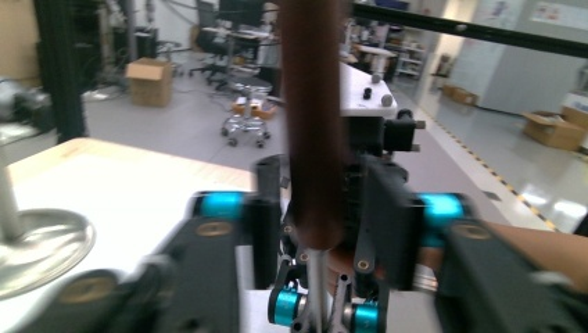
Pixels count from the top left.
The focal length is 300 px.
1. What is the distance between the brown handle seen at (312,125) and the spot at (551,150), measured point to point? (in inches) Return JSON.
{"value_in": 194.7}
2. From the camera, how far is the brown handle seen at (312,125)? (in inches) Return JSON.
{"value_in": 3.1}
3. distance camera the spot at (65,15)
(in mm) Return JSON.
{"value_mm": 1038}
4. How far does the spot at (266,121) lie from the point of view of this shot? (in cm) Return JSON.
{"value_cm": 299.3}
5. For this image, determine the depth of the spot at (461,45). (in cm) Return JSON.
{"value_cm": 467.3}
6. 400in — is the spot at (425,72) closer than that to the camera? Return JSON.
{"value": true}
